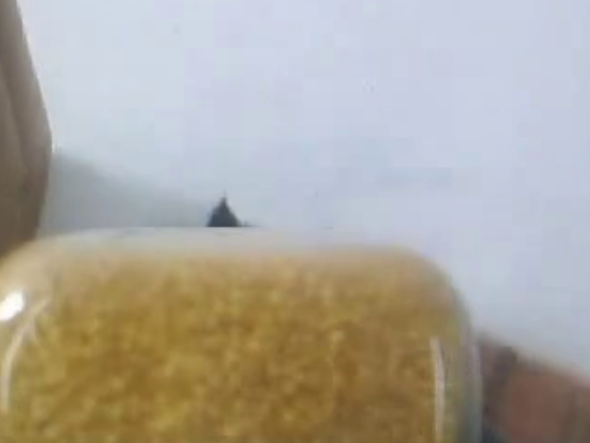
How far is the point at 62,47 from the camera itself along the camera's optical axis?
0.53 meters

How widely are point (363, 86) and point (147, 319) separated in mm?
461

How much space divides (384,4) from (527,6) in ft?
0.29

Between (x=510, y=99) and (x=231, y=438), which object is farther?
(x=510, y=99)

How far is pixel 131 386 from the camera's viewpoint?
91mm

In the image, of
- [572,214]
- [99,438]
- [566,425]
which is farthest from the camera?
[572,214]

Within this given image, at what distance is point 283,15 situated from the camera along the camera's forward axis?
55.8 cm

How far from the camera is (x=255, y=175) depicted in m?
0.51

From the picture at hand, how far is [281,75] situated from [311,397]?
457mm

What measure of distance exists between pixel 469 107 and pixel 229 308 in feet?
1.54

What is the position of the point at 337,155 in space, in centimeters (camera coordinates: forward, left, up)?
(51.8, -2.4, 3.7)

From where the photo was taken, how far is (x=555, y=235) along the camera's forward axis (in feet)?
1.69

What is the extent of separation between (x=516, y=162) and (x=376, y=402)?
1.500 ft

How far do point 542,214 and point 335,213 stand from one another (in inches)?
4.50

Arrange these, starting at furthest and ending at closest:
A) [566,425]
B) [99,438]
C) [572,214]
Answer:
[572,214] → [566,425] → [99,438]

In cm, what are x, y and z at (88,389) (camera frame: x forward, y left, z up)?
(9.1, 2.1, -1.7)

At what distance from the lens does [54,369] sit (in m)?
0.09

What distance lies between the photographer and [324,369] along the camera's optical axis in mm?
94

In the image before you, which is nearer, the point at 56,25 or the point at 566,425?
the point at 566,425

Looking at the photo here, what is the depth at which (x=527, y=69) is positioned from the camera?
56.4cm

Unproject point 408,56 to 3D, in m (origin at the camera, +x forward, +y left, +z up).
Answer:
(0.557, -0.067, 0.099)

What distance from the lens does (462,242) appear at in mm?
504
